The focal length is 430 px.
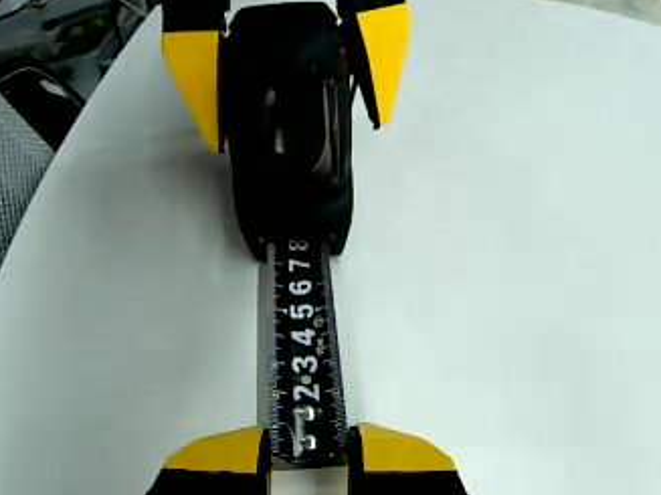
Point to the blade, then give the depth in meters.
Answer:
(300, 350), 0.136 meters

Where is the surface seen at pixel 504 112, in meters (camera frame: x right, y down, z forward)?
(0.110, -0.083, 0.243)

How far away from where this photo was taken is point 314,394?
0.126 meters

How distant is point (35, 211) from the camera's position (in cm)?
19.5

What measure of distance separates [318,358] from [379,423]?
3.1cm

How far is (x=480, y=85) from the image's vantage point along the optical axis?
0.262 metres

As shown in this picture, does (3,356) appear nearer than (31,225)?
Yes

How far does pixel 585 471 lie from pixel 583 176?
15.7cm

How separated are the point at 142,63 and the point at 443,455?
0.342 meters

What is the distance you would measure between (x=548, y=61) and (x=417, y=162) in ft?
0.631

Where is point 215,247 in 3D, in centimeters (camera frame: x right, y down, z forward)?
(-5.0, 0.0, 18.1)

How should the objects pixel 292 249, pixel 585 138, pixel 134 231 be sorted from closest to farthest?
pixel 292 249, pixel 134 231, pixel 585 138

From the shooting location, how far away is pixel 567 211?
19.2cm

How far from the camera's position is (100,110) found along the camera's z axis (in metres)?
0.255

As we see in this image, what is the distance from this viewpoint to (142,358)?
0.484ft

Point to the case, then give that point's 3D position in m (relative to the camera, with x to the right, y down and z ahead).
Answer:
(286, 158), at (-0.015, -0.030, 0.140)

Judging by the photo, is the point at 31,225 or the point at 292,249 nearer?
the point at 292,249

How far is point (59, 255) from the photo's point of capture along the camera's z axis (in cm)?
17.7

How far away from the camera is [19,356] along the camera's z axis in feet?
0.469
